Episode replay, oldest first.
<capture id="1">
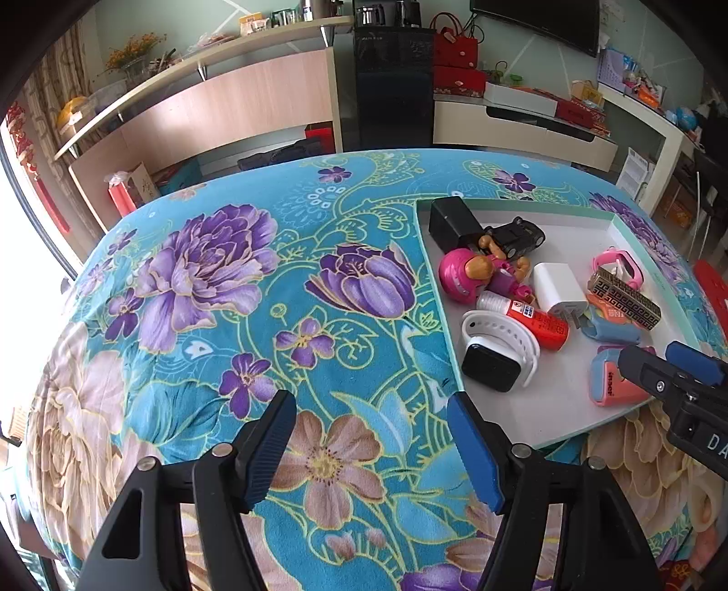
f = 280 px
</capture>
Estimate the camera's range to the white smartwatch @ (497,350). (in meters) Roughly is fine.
0.15 m
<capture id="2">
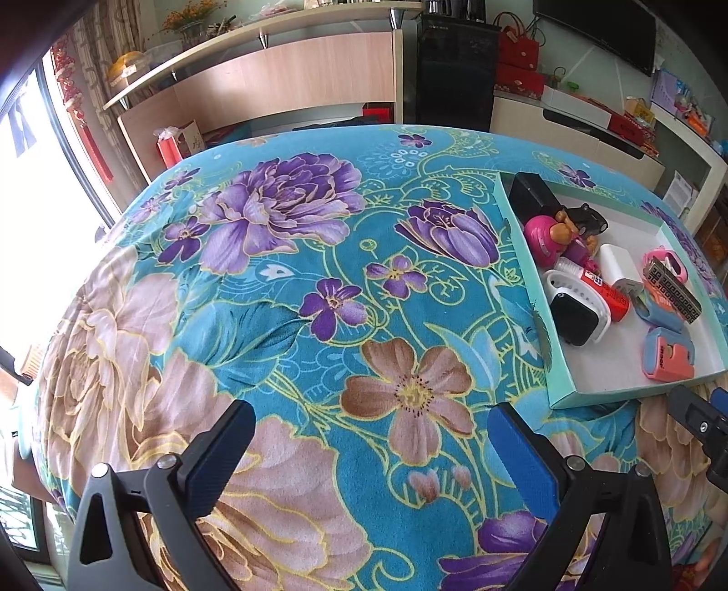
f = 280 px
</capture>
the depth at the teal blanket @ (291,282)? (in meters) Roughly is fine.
0.20 m
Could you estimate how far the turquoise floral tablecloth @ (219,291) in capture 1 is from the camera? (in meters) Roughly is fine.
0.24 m
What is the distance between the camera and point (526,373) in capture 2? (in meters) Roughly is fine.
0.16 m
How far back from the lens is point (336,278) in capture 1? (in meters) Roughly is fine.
0.24 m
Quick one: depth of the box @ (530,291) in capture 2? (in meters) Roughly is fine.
0.18 m
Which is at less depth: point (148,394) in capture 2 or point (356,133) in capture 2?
Point (148,394) in capture 2
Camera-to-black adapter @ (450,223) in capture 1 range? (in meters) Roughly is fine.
0.22 m
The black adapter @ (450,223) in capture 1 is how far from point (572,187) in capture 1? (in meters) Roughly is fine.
0.30 m
